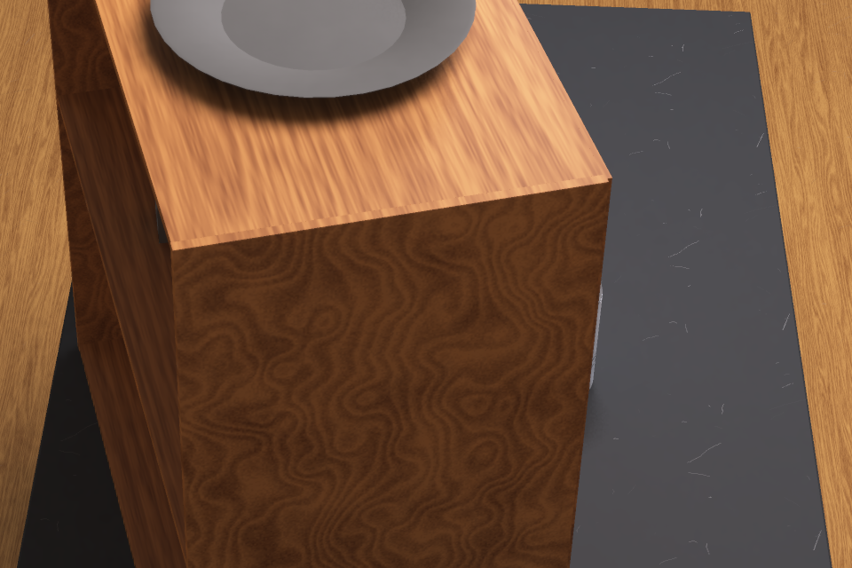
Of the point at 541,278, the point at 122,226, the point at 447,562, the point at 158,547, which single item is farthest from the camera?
the point at 158,547

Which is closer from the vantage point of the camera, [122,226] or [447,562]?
[447,562]

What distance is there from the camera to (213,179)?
1393 mm

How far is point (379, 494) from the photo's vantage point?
152.7 cm

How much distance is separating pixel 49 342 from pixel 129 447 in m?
1.029

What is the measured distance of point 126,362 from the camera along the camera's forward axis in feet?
6.749

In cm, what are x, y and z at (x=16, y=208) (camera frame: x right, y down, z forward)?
(-54.5, -10.1, 317.5)

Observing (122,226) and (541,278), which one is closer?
(541,278)

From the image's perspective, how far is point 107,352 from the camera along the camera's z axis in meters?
2.065

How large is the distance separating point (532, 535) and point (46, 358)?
147.2 centimetres

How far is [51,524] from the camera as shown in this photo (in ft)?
6.311

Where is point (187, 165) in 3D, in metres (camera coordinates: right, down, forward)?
(-0.140, -0.070, 1.402)

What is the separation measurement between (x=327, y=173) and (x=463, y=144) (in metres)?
0.086

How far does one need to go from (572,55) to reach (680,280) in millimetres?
351

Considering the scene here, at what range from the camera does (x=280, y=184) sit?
1.392 meters

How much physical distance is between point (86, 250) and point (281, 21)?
55.2 cm

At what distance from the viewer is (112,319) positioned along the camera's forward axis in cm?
206.3

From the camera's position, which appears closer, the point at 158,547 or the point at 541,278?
the point at 541,278

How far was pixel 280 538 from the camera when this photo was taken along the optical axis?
152.8 cm

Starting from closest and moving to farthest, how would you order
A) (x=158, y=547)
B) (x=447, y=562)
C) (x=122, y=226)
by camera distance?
(x=447, y=562), (x=122, y=226), (x=158, y=547)

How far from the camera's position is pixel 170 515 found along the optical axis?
1926mm

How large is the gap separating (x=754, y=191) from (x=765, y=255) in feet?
0.304

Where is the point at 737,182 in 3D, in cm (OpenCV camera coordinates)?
(29.8, -9.7, 228.0)
